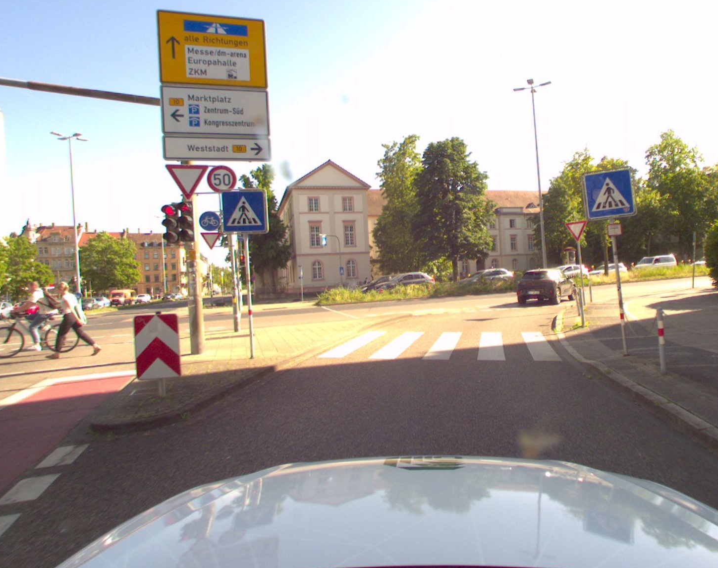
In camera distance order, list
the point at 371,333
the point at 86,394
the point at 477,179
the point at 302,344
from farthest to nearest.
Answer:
the point at 477,179 → the point at 371,333 → the point at 302,344 → the point at 86,394

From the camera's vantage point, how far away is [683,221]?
57696 mm

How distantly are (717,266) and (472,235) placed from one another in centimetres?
3465

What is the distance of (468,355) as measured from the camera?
8857mm

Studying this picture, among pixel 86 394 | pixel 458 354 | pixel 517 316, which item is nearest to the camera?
pixel 86 394

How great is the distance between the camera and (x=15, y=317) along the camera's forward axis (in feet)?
40.0

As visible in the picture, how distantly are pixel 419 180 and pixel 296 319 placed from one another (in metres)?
36.9

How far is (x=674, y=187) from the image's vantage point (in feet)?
199

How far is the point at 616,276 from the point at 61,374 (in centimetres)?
3493

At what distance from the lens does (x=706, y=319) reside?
10.5 meters

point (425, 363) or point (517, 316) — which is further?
point (517, 316)

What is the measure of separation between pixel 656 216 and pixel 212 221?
203 ft

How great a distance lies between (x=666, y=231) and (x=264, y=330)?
2896 inches

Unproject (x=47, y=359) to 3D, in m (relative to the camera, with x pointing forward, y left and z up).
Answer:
(11.62, 6.78, -1.64)

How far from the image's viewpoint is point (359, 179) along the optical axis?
191 feet

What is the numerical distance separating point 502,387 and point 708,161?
8134 centimetres

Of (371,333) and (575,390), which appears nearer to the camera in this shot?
(575,390)

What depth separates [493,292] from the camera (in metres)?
29.7

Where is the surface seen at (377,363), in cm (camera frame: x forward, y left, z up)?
(842, -37, -136)

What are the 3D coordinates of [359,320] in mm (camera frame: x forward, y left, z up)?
(16171, -89, -1200)

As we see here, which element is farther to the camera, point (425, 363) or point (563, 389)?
point (425, 363)

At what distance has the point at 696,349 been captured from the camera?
7330mm

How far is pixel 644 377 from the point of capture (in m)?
5.84
